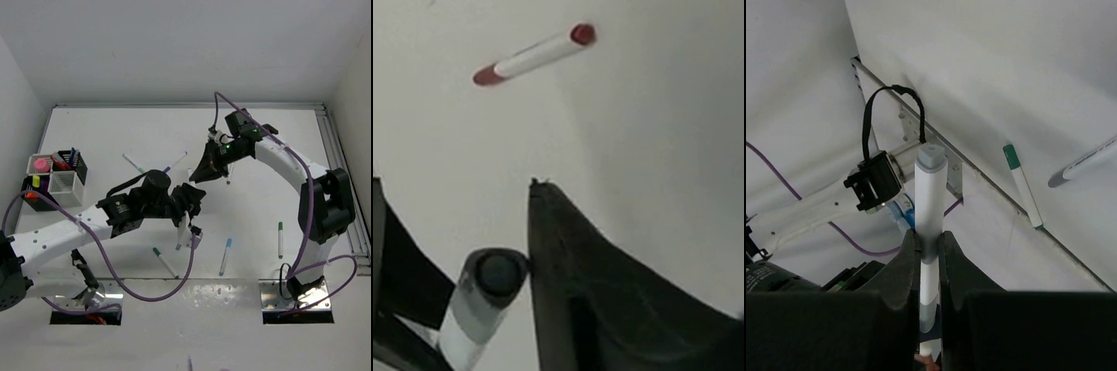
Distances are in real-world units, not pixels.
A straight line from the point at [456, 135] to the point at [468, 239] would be 8.5 centimetres long.
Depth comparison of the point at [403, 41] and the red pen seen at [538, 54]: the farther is the point at [403, 41].
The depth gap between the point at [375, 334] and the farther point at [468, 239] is 39.5 centimetres.
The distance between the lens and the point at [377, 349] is 19.2 centimetres.
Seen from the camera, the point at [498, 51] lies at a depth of 48.7 centimetres.
